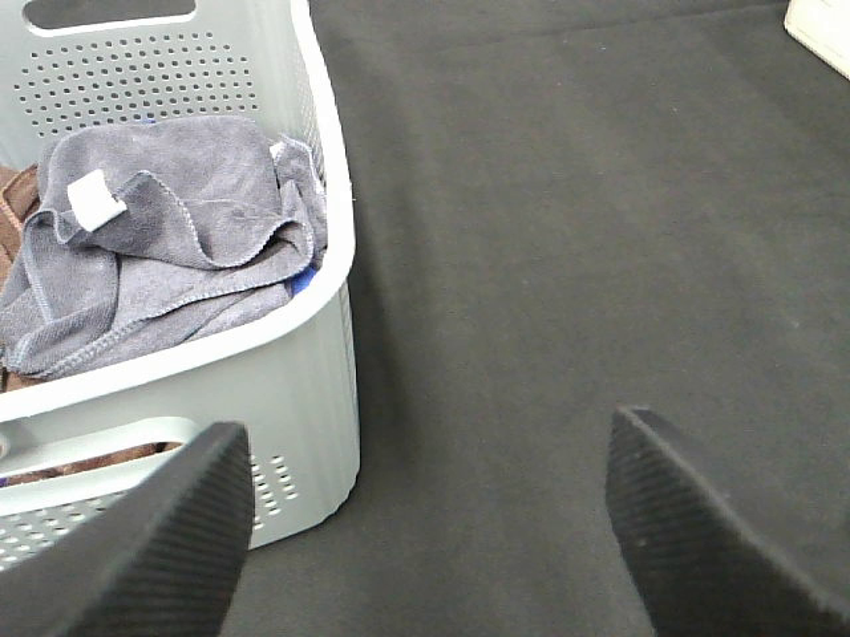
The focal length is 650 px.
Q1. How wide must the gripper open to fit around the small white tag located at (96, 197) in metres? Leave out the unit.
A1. 0.025

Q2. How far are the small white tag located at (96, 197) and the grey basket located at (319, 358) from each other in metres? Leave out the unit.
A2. 0.201

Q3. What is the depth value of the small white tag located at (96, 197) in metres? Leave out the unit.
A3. 0.370

